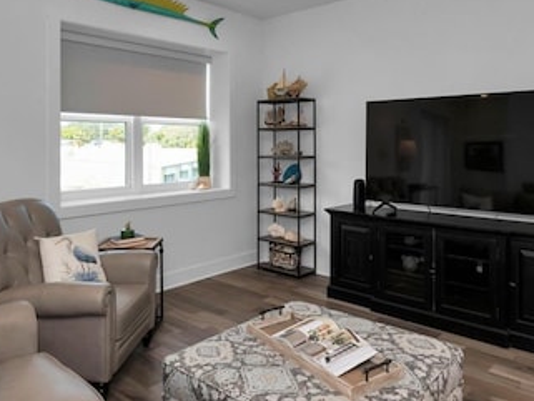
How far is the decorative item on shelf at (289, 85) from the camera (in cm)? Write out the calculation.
Opposite edges: (267, 87), (307, 87)
Actual size ≈ 38.7 cm
Size in pixels = 307 - 267 = 40 px
Focal length ≈ 480 px
Depth = focal length × actual size / size in pixels = 480 × 38.7 / 40 = 464.4 cm
